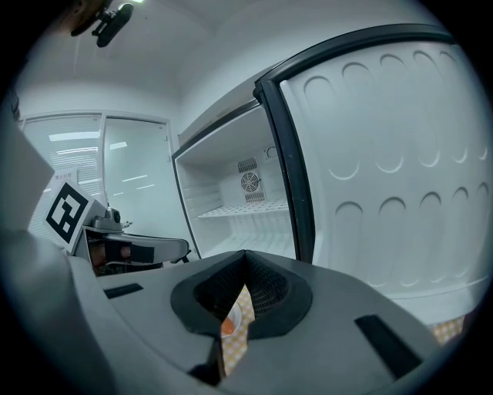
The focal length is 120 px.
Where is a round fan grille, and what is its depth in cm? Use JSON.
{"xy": [250, 180], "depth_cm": 47.6}
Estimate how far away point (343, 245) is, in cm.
13.2
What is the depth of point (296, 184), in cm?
16.2
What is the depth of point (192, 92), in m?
1.375
